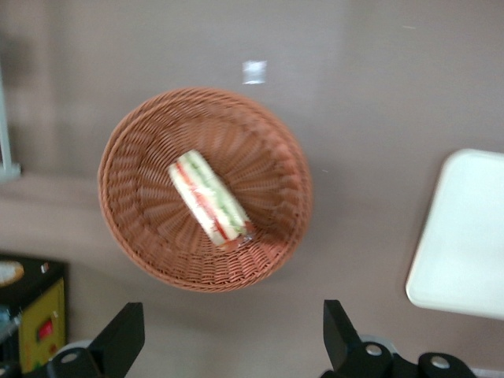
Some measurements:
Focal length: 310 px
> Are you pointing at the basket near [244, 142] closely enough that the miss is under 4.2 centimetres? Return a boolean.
False
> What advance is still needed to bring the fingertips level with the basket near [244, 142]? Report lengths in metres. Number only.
0.297
